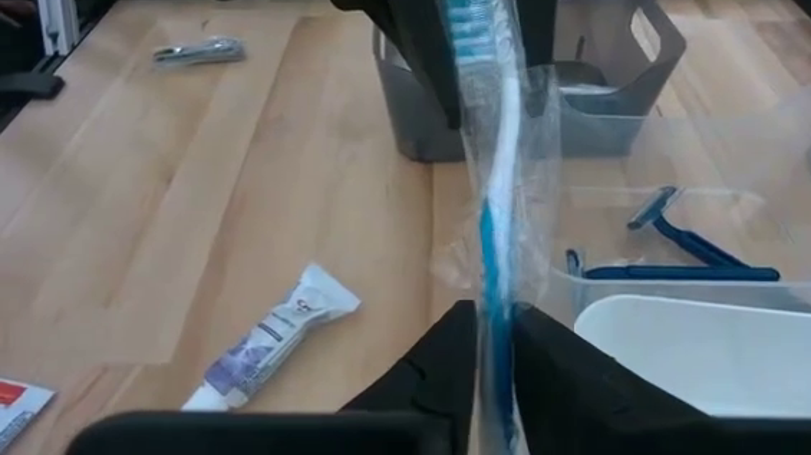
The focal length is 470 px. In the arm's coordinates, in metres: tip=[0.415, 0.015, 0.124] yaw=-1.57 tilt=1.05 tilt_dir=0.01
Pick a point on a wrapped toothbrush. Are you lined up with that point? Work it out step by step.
Wrapped toothbrush: pixel (485, 194)
Going straight down, the gripper lands at: (501, 319)
Error right in the picture ≈ -0.004 m
Error up in the picture ≈ 0.022 m
Picture right, in the arm's axes = (cos(yaw), sin(yaw)) = (cos(-1.57), sin(-1.57)) = (0.001, -1.000)
Picture up, in the arm's axes = (-sin(yaw), cos(yaw)) = (1.000, 0.001)
Move = error right * picture right + error up * picture up = -0.004 * (0.001, -1.000) + 0.022 * (1.000, 0.001) = (0.022, 0.004) m
Target = tip + move = (0.415, 0.015) + (0.022, 0.004) = (0.437, 0.019) m
Length of the move = sqrt(0.022^2 + 0.004^2) = 0.022 m
Lined up (within 0.02 m)? 0.022 >= 0.02, so no
